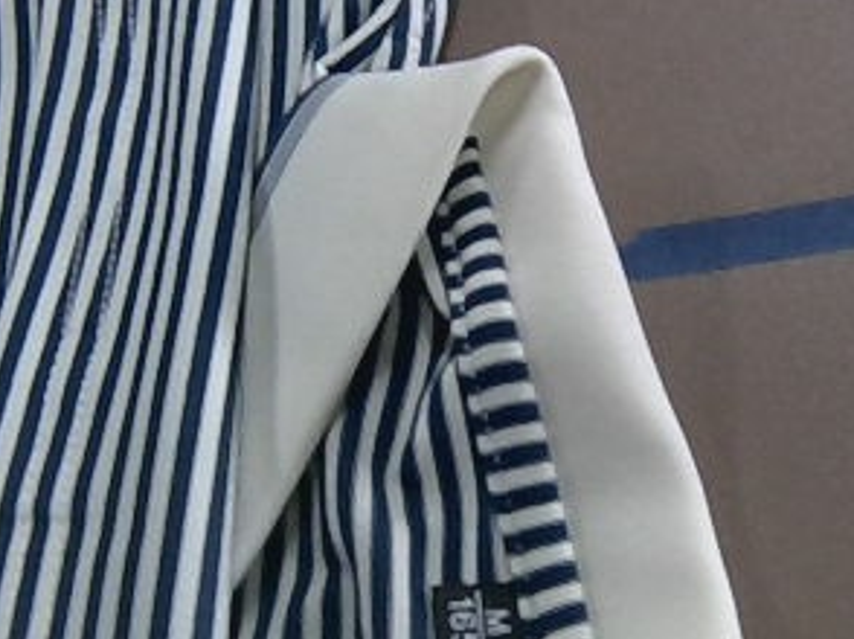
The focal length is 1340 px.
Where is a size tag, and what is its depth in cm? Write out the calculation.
Location: (477, 614)
Edges: (437, 633), (518, 627)
Size in pixels = √((518 - 437)² + (633 - 627)²) = 81 px
Actual size ≈ 1.2 cm
Depth = focal length × actual size / size in pixels = 1340 × 1.2 / 81 = 19.9 cm
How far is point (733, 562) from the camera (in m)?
0.207
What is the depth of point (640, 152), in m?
0.240
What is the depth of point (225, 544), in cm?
20.2
